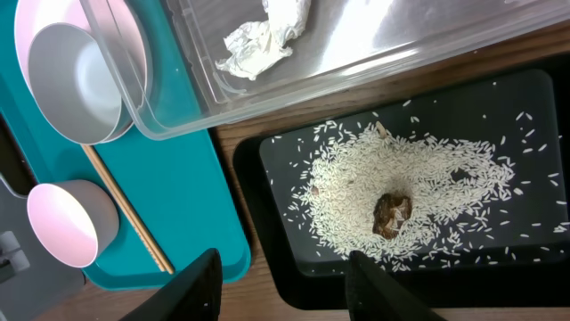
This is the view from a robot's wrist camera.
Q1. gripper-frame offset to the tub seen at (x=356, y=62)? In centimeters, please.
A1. Using the gripper's own axes, the move from the fingertips to the tub seen at (x=356, y=62) is 6.3 centimeters right, 4.4 centimeters up and 18.9 centimeters forward.

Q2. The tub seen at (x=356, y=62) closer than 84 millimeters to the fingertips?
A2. No.

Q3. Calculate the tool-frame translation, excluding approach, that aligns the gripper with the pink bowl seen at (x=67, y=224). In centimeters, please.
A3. To line the gripper up with the pink bowl seen at (x=67, y=224) in its own frame, it should move 30.1 centimeters left and 17.6 centimeters down.

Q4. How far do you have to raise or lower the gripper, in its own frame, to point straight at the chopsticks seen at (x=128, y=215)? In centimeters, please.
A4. For the arm to point straight at the chopsticks seen at (x=128, y=215), its up/down shift in the gripper frame is 15.7 centimeters down.

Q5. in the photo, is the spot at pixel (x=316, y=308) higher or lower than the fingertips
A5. In the photo, the spot at pixel (x=316, y=308) appears lower than the fingertips.

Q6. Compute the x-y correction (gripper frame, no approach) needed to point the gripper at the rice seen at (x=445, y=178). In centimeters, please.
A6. The sideways and vertical offset from the gripper's axis to the rice seen at (x=445, y=178) is 14.2 centimeters right and 4.9 centimeters down.

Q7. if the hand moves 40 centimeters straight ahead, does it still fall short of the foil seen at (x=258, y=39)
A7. No.

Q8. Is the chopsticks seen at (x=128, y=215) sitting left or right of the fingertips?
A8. The answer is left.

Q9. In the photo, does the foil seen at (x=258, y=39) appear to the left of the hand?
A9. Yes.

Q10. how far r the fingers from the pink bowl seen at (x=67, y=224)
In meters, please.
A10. The fingertips are 0.429 meters from the pink bowl seen at (x=67, y=224).

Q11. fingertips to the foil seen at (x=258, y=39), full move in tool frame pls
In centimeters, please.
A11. In the end effector's frame, the offset from the fingertips to the foil seen at (x=258, y=39) is 2.1 centimeters left, 6.2 centimeters up and 18.7 centimeters forward.

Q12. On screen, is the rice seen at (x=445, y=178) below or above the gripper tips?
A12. In the photo, the rice seen at (x=445, y=178) is above the gripper tips.

